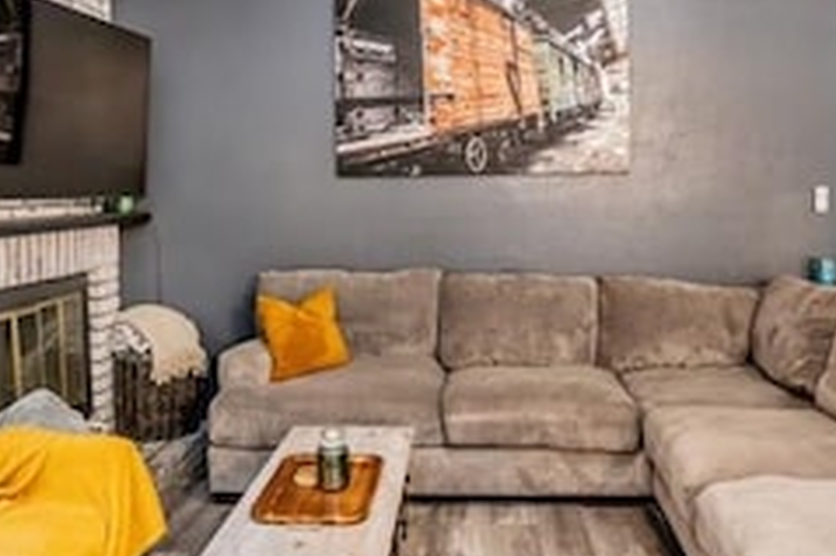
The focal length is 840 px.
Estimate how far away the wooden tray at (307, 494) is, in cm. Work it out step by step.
Opposite edges: (258, 493), (375, 493)
True size ≈ 31.7 cm
Apparent size = 375 − 258 = 117 px
Distance from the camera = focal length × true size / apparent size = 840 × 31.7 / 117 = 227.6 cm
